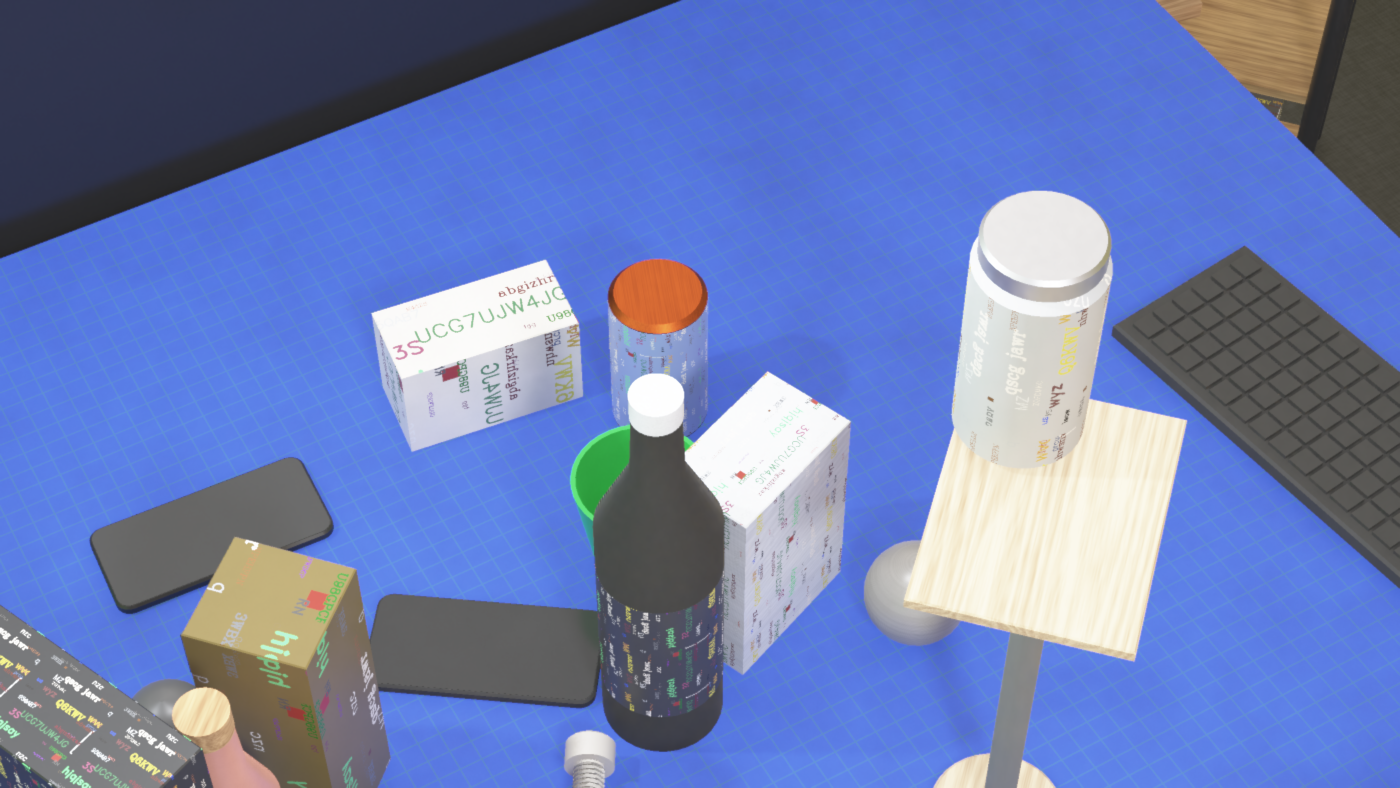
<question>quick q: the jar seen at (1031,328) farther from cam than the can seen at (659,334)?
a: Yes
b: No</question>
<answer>b</answer>
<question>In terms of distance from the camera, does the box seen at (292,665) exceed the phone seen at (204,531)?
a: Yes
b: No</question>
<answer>b</answer>
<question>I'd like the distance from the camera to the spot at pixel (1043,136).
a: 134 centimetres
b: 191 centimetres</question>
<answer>b</answer>
